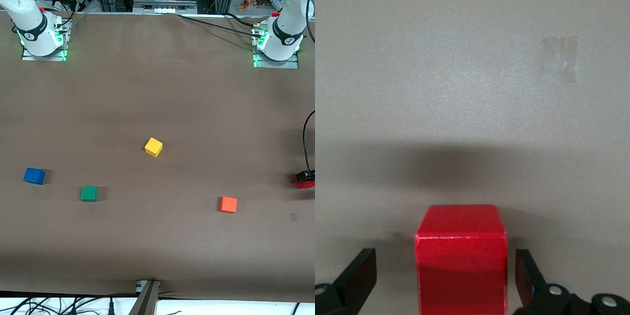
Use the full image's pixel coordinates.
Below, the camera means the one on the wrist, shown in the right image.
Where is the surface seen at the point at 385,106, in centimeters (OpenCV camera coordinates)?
(-5.7, -3.3, 16.4)

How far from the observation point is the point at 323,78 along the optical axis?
16.0cm

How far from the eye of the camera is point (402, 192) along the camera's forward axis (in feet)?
0.563

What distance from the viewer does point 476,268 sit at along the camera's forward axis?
0.440 feet

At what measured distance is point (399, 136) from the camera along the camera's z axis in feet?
0.547

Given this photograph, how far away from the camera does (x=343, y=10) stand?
0.510 ft

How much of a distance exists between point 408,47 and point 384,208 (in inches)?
4.23

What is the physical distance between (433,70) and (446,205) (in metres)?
0.090

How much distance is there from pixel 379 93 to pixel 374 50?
0.027 m

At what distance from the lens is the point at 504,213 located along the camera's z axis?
17.6cm

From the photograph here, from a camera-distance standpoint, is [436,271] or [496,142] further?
[496,142]

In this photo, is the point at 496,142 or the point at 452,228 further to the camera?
the point at 496,142

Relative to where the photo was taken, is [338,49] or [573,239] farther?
[573,239]

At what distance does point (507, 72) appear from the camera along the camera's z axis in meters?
0.164

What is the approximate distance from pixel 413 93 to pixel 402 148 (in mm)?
37

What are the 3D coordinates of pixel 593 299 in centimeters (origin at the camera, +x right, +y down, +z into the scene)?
(4.8, 5.6, 10.1)

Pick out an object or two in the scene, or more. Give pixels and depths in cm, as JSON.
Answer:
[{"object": "red block", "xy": [460, 259], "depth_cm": 13.3}]

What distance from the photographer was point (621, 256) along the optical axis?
183mm
